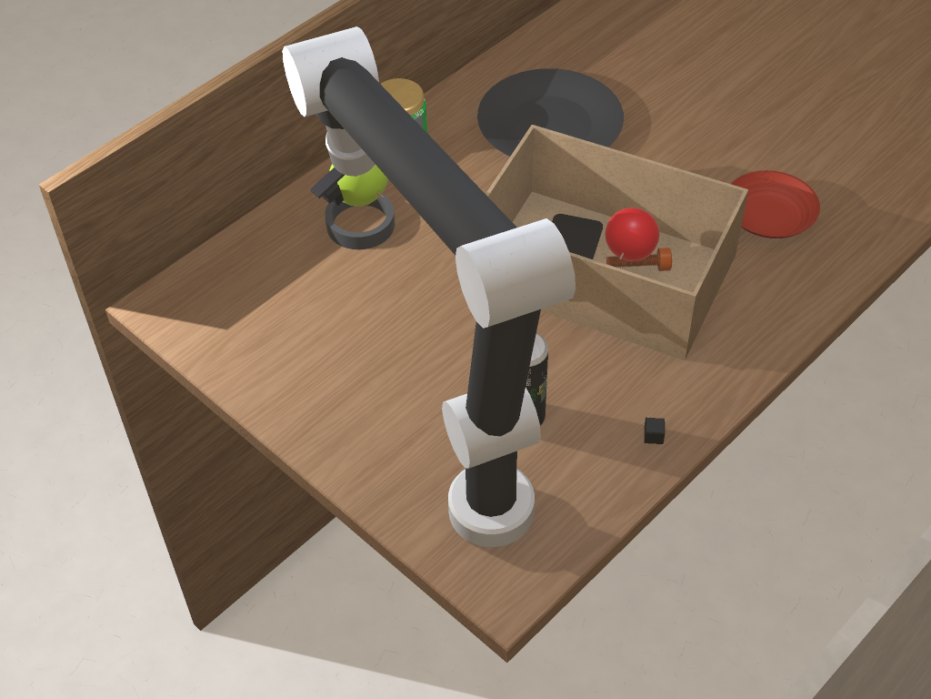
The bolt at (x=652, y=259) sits 5.9 ft from the camera.
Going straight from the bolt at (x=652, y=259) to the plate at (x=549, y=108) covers 1.1 ft.
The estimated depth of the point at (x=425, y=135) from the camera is 4.3 ft.
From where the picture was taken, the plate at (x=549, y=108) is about 6.6 ft away.
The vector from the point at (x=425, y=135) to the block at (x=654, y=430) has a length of 1.6 ft.
